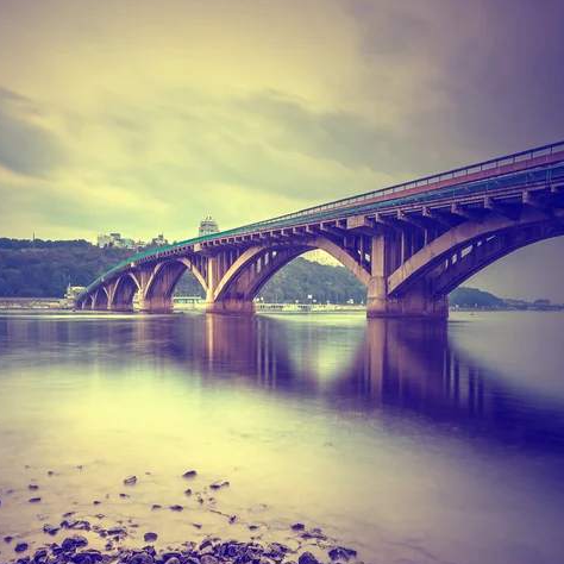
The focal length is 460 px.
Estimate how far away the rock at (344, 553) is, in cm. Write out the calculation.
Edges: (328, 552), (357, 552)
True size ≈ 29.2 cm
Size in the image = 357 - 328 = 29 px
Depth = focal length × true size / size in the image = 460 × 29.2 / 29 = 463.2 cm
